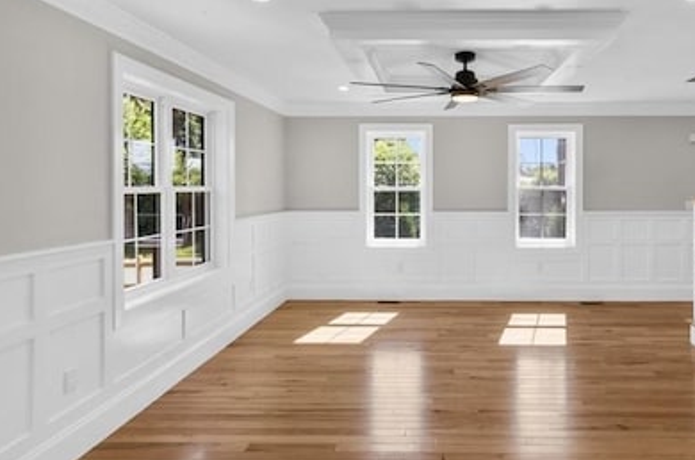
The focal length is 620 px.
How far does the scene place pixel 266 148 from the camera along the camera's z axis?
7021 mm

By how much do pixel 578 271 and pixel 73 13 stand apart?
597 centimetres

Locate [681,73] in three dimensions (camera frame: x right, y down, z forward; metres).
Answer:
(3.01, -1.41, 5.23)

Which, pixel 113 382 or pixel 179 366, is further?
pixel 179 366

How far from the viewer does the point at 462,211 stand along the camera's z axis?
758cm

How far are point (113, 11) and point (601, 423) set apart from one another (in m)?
3.67

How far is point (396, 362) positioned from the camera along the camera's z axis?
4921 mm

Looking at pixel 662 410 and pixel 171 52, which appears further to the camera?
pixel 171 52

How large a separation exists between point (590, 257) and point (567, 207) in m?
0.68

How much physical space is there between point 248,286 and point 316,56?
2497 millimetres

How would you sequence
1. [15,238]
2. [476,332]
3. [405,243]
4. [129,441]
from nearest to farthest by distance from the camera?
1. [15,238]
2. [129,441]
3. [476,332]
4. [405,243]

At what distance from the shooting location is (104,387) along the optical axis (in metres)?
3.71

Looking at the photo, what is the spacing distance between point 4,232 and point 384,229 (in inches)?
208

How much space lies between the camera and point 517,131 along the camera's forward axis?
7.42 metres

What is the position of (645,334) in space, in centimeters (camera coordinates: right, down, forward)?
(283, 99, 559)

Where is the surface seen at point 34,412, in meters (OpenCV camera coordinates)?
(-1.41, 0.84, 3.12)

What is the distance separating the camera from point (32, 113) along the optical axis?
314 cm

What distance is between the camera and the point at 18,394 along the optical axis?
9.91 feet

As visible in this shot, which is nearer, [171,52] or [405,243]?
[171,52]

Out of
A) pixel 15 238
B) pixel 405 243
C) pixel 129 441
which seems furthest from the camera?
pixel 405 243

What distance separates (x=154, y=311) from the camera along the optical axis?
4.35m

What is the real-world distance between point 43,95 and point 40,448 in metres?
1.66

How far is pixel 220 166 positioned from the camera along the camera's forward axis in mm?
5602
